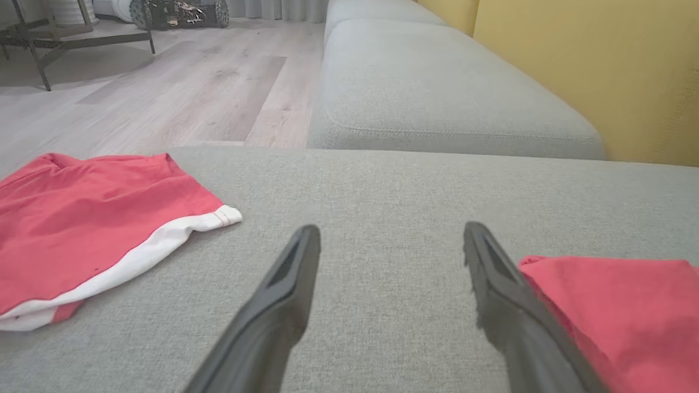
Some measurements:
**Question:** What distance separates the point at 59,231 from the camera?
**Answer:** 310mm

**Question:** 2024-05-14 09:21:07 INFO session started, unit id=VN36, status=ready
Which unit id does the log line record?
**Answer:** The log line records the unit id VN36.

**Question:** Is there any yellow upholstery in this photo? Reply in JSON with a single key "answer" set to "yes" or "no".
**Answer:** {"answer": "yes"}

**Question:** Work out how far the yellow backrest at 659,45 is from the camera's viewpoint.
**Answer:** 583mm

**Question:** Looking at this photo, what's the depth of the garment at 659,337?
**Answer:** 167mm

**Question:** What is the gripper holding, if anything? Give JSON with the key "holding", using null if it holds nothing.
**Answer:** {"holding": null}

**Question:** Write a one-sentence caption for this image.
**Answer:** Two pieces of red fabric lie on a grey upholstered surface in front of an open gripper.

